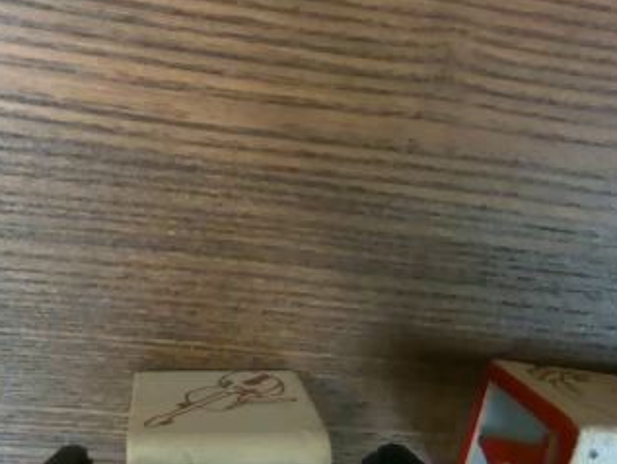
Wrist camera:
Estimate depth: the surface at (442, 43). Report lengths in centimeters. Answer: Around 11.8 cm.
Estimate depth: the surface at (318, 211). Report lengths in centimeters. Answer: Around 11.8 cm.
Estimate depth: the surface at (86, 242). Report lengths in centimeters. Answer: Around 11.0 cm.
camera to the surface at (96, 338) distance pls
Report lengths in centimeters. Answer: Around 11.3 cm.
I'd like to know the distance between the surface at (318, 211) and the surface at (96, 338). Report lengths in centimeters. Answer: Around 4.7 cm.
